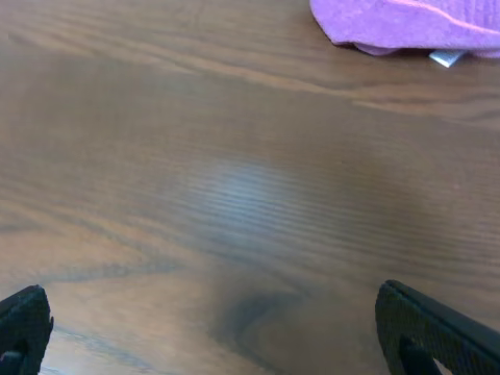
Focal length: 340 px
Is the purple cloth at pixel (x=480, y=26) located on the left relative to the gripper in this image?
Nope
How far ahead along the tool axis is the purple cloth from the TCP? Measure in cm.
25.9 centimetres
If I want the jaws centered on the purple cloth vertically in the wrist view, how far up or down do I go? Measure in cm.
Up 7.7 centimetres
